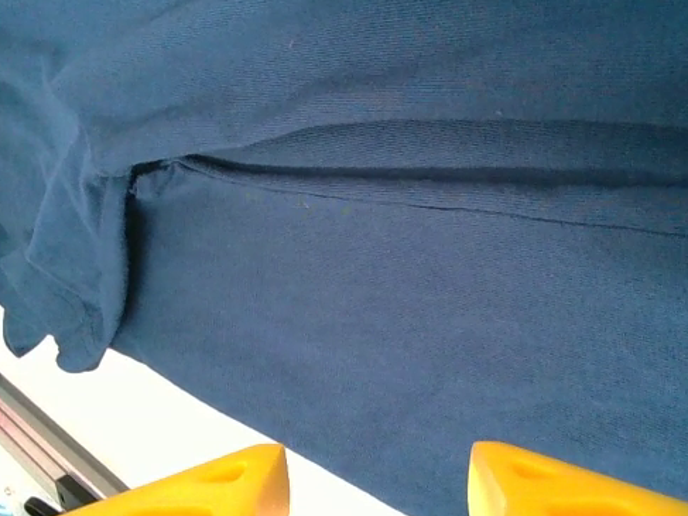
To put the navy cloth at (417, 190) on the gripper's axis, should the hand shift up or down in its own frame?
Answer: up
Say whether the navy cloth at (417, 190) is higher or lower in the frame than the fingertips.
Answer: higher
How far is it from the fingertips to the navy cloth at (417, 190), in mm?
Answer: 83 millimetres
